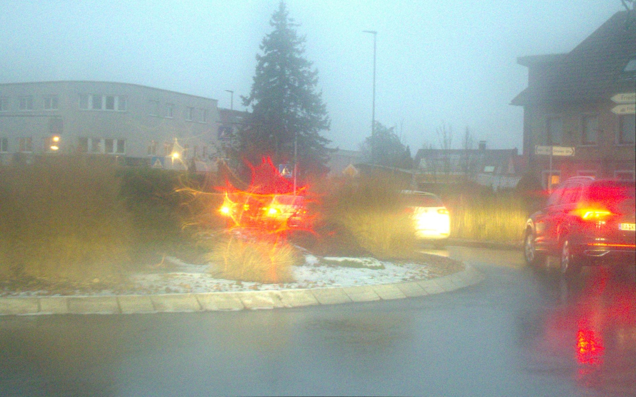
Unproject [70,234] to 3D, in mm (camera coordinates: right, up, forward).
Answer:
(-2678, -431, 12387)

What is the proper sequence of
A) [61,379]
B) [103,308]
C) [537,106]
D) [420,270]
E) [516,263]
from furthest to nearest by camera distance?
1. [537,106]
2. [516,263]
3. [420,270]
4. [61,379]
5. [103,308]

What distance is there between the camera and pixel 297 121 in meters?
76.8

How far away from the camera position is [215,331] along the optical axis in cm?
1199

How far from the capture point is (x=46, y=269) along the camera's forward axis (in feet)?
41.0

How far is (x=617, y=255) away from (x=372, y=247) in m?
3.82

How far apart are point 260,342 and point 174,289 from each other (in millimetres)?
1474

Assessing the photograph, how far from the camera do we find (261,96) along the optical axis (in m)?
78.9

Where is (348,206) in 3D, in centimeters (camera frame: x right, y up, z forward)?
(53, -19, 1838)

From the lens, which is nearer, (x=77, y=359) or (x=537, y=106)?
(x=77, y=359)

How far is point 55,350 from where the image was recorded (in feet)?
40.7

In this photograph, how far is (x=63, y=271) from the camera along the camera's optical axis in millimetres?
12469

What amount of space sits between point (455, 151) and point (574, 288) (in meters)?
31.4

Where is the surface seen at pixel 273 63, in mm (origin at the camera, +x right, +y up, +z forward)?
(-2924, 9041, 78716)

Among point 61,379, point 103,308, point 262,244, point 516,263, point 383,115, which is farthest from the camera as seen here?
point 383,115

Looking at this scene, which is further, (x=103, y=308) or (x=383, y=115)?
(x=383, y=115)

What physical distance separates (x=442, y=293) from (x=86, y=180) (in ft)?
15.9

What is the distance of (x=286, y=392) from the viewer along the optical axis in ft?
26.2

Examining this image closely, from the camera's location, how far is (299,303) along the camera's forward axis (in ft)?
41.4

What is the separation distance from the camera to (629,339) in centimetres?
1749

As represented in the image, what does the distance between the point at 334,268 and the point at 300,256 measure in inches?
55.9

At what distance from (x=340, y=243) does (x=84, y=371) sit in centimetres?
485
